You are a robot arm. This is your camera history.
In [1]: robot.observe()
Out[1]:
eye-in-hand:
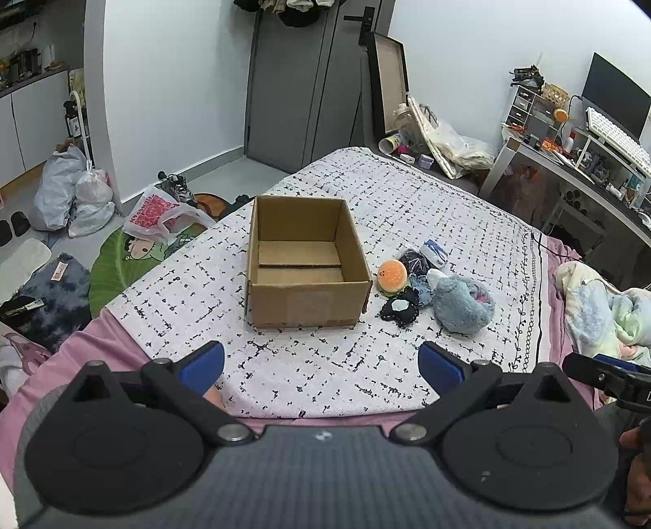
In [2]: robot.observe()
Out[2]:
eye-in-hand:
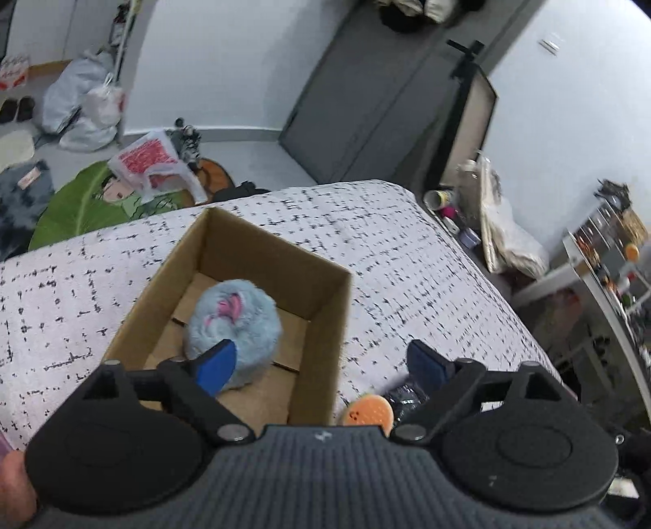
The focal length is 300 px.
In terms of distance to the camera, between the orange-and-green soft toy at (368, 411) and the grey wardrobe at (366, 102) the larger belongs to the grey wardrobe.
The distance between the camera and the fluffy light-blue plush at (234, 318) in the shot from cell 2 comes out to 240 millimetres.
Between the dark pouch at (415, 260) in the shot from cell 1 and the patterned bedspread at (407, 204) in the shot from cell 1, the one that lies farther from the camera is the patterned bedspread.
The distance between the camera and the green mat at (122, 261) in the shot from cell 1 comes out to 1027 millimetres.
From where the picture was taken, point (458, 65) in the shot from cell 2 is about 917 millimetres away.
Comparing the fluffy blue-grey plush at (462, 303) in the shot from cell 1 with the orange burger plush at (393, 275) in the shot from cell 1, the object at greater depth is the orange burger plush.
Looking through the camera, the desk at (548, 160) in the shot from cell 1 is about 674 millimetres away.
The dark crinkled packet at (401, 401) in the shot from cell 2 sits 306 millimetres from the camera.
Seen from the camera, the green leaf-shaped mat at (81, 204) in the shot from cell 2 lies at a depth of 755 millimetres.
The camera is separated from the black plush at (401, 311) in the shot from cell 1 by 438 millimetres.
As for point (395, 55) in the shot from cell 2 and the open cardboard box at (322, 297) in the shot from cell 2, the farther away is point (395, 55) in the shot from cell 2.
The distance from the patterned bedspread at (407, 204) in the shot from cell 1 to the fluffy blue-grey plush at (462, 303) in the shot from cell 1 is 386 millimetres.
